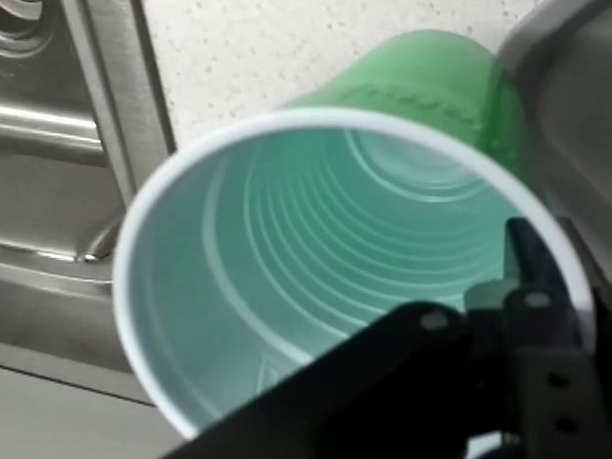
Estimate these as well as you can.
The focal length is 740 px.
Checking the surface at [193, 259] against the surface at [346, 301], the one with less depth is the surface at [193, 259].
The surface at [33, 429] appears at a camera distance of 56.7 centimeters.
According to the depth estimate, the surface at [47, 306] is 54.1 centimeters from the camera.
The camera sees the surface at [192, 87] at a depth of 37.6 centimeters.
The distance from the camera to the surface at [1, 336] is 59.0 centimeters.
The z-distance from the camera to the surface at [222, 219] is 17.7 centimeters.
